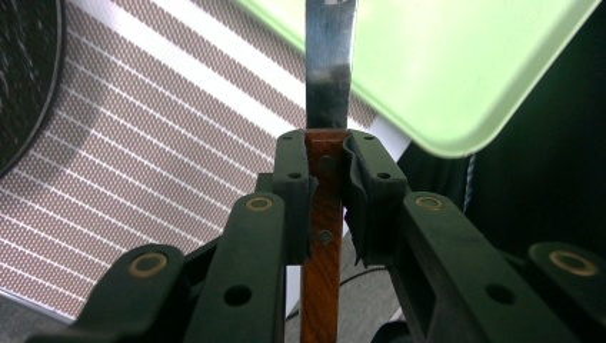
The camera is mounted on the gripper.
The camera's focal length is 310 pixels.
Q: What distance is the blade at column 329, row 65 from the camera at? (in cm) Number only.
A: 9.7
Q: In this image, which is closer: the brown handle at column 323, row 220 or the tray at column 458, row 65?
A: brown handle
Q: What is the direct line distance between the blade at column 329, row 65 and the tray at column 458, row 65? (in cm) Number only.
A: 12.6
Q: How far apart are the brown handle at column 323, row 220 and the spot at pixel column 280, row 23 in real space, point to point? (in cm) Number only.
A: 11.1
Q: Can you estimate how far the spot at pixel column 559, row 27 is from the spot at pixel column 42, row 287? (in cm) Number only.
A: 33.9
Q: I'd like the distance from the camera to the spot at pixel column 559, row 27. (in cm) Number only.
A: 18.5
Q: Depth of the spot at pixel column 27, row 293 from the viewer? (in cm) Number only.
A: 17.5
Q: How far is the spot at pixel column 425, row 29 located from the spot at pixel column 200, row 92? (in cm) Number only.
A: 13.2
